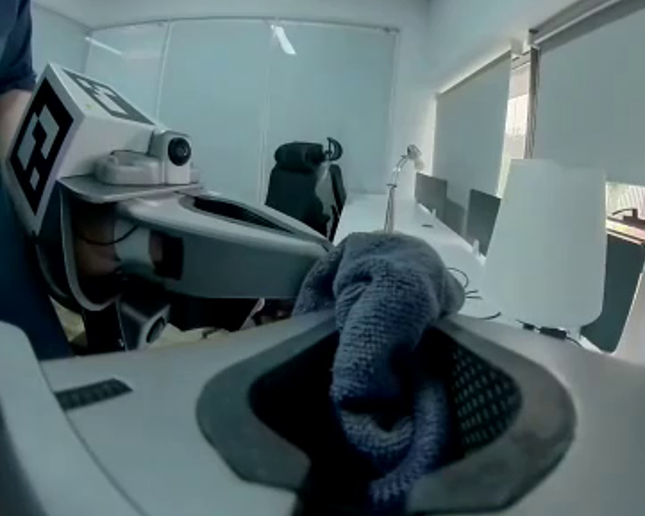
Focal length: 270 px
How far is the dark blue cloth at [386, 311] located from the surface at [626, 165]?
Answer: About 92.6 centimetres.
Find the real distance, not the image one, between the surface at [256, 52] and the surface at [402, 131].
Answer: About 167.9 centimetres.
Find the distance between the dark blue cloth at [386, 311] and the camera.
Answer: About 8.4 centimetres.
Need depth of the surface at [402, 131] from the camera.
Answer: About 231.5 centimetres.
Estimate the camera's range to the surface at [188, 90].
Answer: About 242.9 centimetres.
